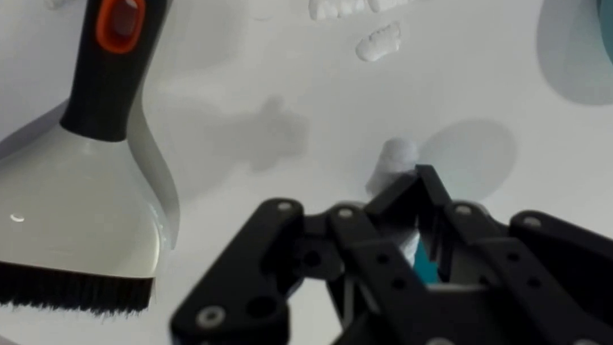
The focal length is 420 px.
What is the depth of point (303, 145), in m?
0.315
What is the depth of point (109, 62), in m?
0.218
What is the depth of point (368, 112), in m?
0.309
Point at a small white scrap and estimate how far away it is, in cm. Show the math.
Pixel: (380, 44)
Opposite edges: (357, 54), (400, 34)
Apparent size = √((400 − 357)² + (54 − 34)²) = 47 px
True size ≈ 3.2 cm
Depth = focal length × true size ÷ apparent size = 420 × 3.2 ÷ 47 = 28.6 cm
